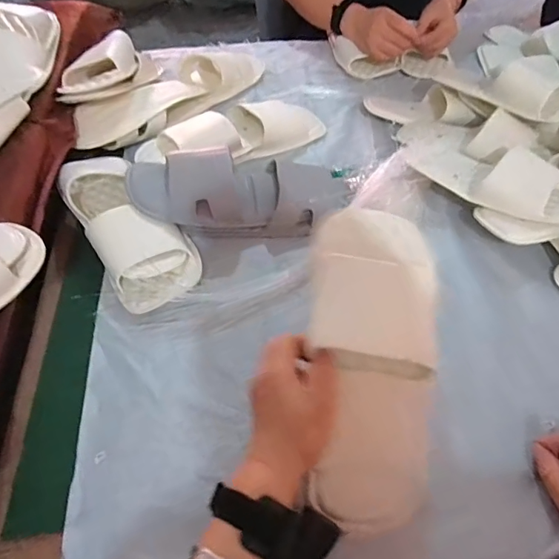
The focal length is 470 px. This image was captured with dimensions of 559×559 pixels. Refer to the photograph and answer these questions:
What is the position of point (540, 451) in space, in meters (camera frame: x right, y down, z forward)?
(0.240, 0.158, 0.430)

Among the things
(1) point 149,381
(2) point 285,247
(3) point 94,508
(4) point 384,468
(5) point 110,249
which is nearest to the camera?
(4) point 384,468

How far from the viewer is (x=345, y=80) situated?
89.0 cm

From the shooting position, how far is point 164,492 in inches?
16.84

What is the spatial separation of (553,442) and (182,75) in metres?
0.827

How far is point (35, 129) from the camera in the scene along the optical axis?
2.056ft

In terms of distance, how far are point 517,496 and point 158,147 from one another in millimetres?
630

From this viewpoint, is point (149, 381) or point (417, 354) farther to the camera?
point (149, 381)

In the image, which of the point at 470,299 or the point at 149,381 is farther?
the point at 470,299

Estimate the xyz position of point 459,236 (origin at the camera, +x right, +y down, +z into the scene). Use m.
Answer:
(0.241, -0.057, 0.629)

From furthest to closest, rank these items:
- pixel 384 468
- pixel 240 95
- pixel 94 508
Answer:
pixel 240 95 → pixel 94 508 → pixel 384 468

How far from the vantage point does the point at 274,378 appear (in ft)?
1.233

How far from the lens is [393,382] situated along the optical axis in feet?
1.248

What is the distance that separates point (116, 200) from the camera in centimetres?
64.5

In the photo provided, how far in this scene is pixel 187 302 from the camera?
545mm

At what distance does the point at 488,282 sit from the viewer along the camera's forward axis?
0.582 metres

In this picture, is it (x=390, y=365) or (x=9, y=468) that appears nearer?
(x=390, y=365)

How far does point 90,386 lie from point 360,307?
0.985 ft

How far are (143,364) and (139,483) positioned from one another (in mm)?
124

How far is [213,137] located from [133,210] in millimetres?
163

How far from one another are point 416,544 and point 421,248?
0.255 metres

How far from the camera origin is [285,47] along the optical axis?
0.978 meters

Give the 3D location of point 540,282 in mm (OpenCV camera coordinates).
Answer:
(322, 3, 579)
